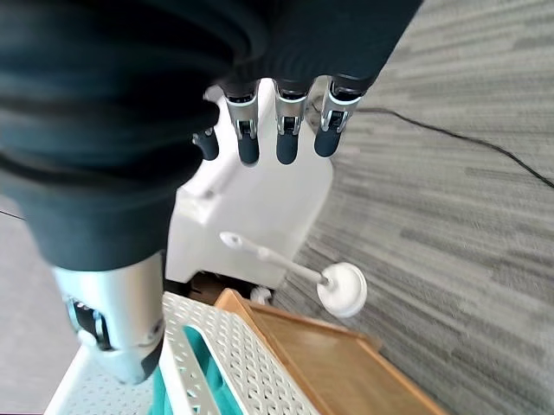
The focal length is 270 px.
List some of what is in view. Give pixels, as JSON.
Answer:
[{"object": "toilet brush", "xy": [341, 290]}]

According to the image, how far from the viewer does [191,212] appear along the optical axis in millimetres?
582

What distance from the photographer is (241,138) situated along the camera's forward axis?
0.538ft

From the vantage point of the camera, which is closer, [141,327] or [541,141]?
[141,327]

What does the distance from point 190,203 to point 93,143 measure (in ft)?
1.937

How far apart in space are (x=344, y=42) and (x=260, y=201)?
1.945ft

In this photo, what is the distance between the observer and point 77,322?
0.063 metres

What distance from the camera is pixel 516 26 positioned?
0.663 metres

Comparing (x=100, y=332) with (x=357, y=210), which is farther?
(x=357, y=210)

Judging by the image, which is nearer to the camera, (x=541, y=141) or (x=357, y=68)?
(x=357, y=68)

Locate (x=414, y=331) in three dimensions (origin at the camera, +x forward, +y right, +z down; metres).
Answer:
(0.575, 0.315, 0.233)

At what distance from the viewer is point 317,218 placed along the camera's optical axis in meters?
0.845

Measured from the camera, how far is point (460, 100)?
2.287 ft

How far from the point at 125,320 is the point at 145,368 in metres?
0.025

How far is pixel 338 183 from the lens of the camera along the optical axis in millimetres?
877

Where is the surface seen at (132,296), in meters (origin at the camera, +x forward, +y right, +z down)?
(0.063, -0.031, 0.017)

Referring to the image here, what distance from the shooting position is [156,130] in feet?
0.161

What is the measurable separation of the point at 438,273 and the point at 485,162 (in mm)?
269
